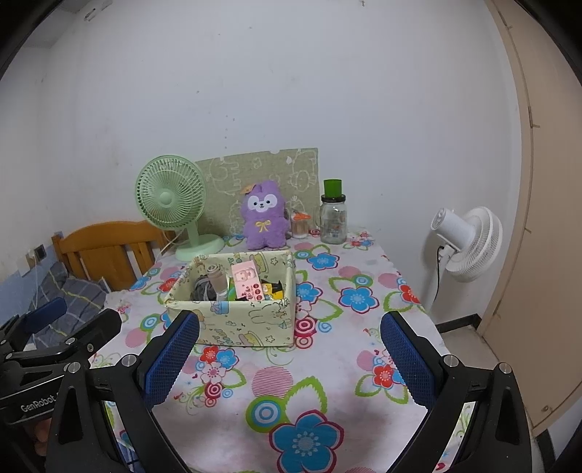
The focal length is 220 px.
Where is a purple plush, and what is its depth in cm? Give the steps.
Position in the image: (263, 204)
Edge pixels: (242, 217), (283, 213)
Size in the image = √((283 - 242)² + (217 - 213)²) = 41 px
Actual size ≈ 12.8 cm
Depth = focal length · actual size / size in the image = 220 · 12.8 / 41 = 68.7 cm
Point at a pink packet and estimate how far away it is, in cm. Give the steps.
Position in the image: (247, 283)
Edge pixels: (234, 285), (259, 279)
Size in the image = √((259 - 234)² + (285 - 279)²) = 26 px
Actual size ≈ 4.1 cm
Depth = focal length · actual size / size in the image = 220 · 4.1 / 26 = 34.7 cm
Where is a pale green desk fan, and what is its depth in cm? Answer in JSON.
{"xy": [170, 186], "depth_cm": 51.4}
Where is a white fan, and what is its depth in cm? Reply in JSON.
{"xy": [471, 237], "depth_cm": 58.0}
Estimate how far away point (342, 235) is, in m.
0.657
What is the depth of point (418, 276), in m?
0.882
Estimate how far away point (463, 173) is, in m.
0.682
